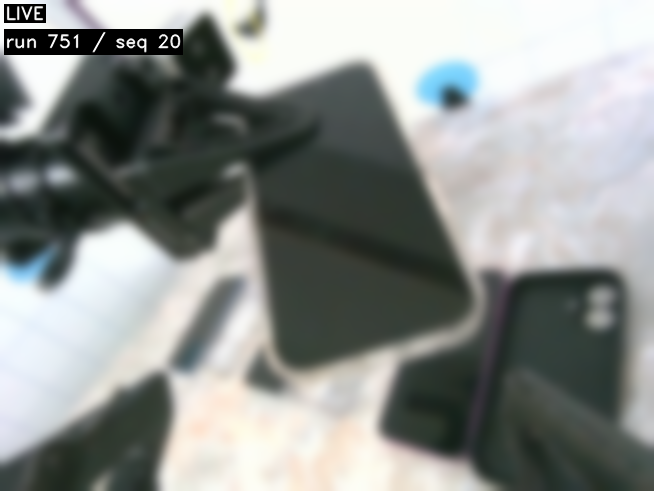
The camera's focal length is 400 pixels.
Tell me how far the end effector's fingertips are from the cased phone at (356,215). 7.5 cm
